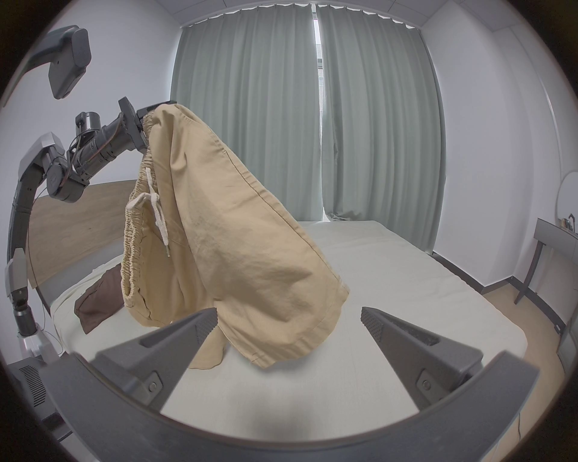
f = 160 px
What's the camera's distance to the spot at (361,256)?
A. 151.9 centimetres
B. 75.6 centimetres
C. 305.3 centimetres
B.
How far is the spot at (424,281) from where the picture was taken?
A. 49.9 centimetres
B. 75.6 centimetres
A.
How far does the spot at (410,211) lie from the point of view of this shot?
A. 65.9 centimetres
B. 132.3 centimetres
B.
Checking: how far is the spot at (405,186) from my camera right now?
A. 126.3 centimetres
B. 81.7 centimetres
A.
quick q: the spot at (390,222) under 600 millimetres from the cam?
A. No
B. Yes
A.
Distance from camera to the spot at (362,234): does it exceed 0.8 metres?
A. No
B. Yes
B.
